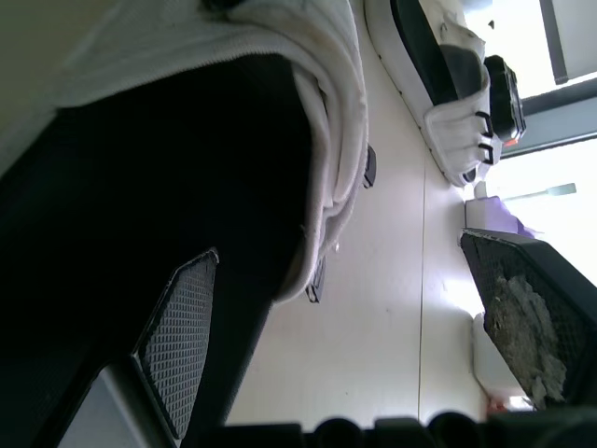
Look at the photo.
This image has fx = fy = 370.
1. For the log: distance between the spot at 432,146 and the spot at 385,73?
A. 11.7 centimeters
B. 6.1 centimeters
A.
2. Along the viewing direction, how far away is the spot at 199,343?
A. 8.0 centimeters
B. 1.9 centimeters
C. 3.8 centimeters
A.
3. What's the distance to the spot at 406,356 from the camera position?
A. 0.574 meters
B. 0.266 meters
B.
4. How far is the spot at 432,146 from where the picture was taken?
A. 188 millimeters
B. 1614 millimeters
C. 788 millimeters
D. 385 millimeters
D.
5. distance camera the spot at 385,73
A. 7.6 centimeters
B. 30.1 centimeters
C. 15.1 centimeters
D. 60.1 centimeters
B.
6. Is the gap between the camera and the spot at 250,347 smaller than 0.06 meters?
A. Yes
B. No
B.
